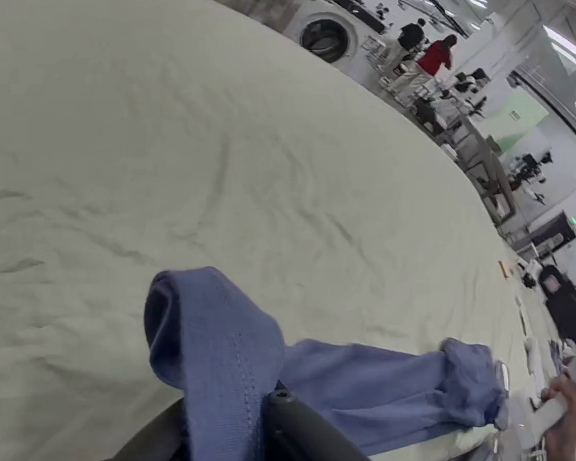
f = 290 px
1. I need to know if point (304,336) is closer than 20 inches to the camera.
yes
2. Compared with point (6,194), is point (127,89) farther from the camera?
yes
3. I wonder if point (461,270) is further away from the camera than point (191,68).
yes
